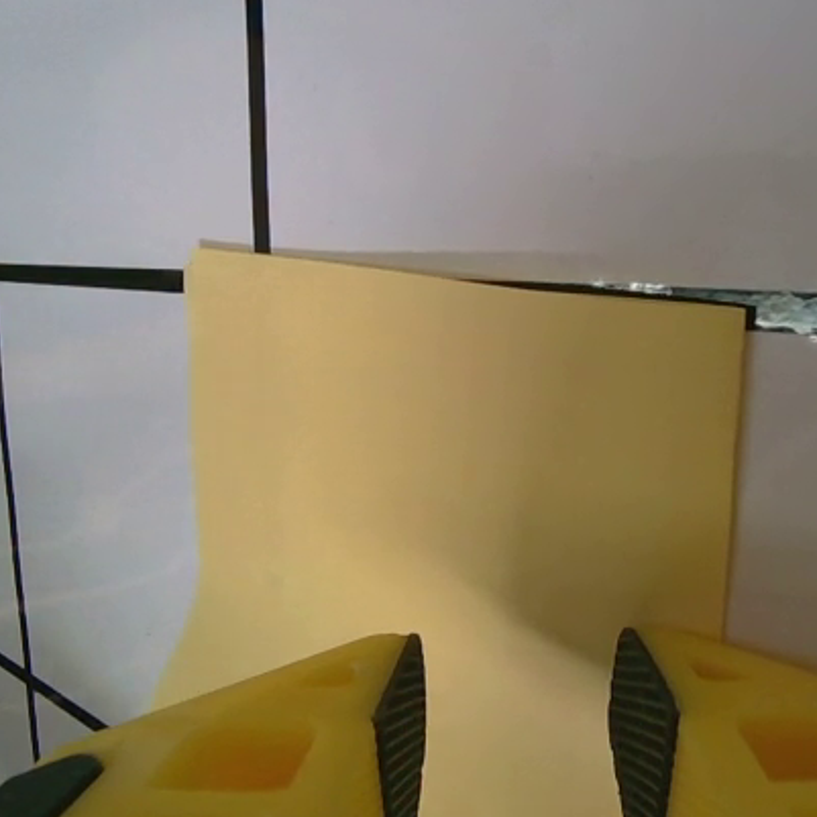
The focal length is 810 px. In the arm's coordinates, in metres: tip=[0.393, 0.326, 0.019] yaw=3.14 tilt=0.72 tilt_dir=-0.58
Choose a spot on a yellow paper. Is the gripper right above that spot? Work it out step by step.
Yellow paper: pixel (489, 469)
Where the gripper would land: (562, 649)
Offset right in the image ≈ -0.009 m
Offset up in the image ≈ 0.021 m
Image right, in the arm's axes = (cos(yaw), sin(yaw)) = (cos(3.14), sin(3.14)) = (-1.000, 0.002)
Image up, in the arm's axes = (-sin(yaw), cos(yaw)) = (-0.002, -1.000)
Move = offset right * image right + offset up * image up = -0.009 * (-1.000, 0.002) + 0.021 * (-0.002, -1.000) = (0.009, -0.021) m
Target = tip + move = (0.393, 0.326) + (0.009, -0.021) = (0.402, 0.305) m
Length of the move = sqrt(0.009^2 + (-0.021)^2) = 0.023 m
Lined up (within 0.02 m)? 0.023 >= 0.02, so no
